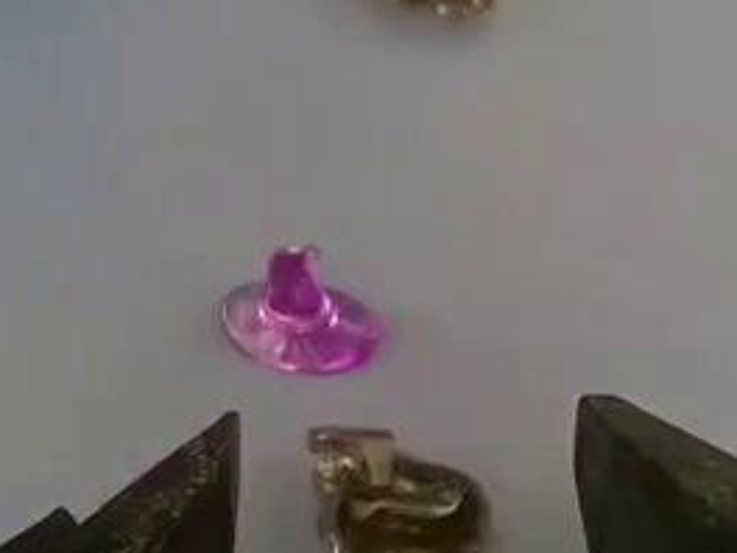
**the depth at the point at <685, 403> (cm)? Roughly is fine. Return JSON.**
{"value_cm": 13}

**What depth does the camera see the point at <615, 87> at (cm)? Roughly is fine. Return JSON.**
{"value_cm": 16}

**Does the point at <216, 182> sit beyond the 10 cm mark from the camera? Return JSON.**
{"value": true}

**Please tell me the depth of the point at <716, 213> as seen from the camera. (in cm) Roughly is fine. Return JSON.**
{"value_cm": 15}

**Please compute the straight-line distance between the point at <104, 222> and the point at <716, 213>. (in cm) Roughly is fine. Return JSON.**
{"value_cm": 10}

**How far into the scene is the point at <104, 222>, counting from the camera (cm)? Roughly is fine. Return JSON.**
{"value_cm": 15}

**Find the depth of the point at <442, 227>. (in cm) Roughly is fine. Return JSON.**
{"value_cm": 15}

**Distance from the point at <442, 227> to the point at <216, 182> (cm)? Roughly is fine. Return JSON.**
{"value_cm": 4}

